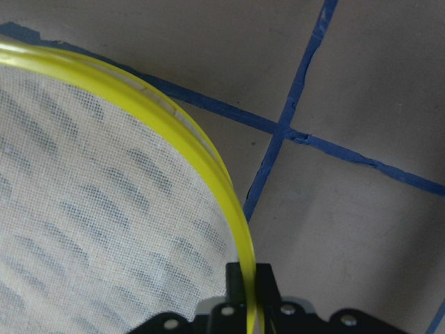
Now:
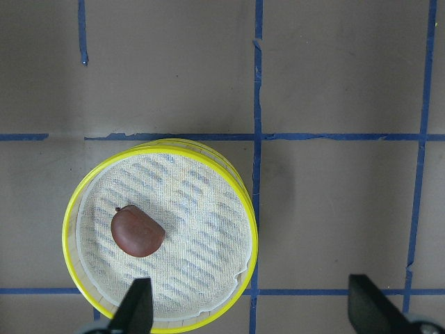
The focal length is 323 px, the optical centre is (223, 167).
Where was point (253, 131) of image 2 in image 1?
[277, 119]
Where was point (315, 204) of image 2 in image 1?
[323, 263]
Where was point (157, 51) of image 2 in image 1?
out of view
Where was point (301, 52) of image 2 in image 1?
[401, 18]
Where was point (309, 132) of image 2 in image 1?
[360, 152]
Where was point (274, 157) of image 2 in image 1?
[293, 173]
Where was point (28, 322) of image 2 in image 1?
out of view
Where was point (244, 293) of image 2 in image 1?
out of view
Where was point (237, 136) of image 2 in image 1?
[248, 118]
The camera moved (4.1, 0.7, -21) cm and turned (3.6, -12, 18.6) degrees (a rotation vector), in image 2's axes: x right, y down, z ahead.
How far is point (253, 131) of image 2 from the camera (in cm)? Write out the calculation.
In image 1: (277, 119)
Lens distortion: small
With the camera's turn undone = (277, 119) rotated by (-3.6, 12, -18.6) degrees = (332, 111)
Shift in x = 332 − 253 = 79 px
Pixels from centre = 332 − 223 = 109 px
Depth = (focal length × move right − pixels from centre × move ahead) ÷ shift = (323 × 4.1 − 109 × (-21)) ÷ 79 = (1324.3 − (-2289)) ÷ 79 = 3613.3 ÷ 79 = 45.7 cm
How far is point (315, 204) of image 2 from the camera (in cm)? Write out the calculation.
In image 1: (323, 263)
Lens distortion: small
With the camera's turn undone = (323, 263) rotated by (-3.6, 12, -18.6) degrees = (439, 243)
Shift in x = 439 − 315 = 124 px
Pixels from centre = 439 − 223 = 216 px
Depth = (focal length × move right − pixels from centre × move ahead) ÷ shift = (323 × 4.1 − 216 × (-21)) ÷ 124 = (1324.3 − (-4536)) ÷ 124 = 5860.3 ÷ 124 = 47.3 cm
